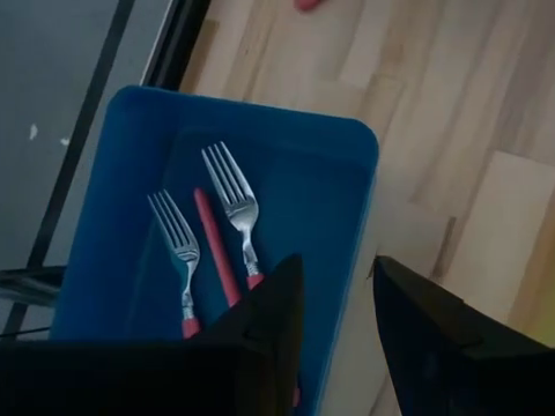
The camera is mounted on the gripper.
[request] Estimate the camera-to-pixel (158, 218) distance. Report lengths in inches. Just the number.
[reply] 12.2
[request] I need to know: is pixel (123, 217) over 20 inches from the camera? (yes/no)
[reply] no
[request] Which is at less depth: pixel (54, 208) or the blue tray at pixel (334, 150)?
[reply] blue tray at pixel (334, 150)
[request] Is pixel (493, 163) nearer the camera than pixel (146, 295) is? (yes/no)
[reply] yes
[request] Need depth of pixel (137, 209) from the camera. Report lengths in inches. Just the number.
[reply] 11.7
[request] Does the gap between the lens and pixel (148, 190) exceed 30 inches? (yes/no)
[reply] no
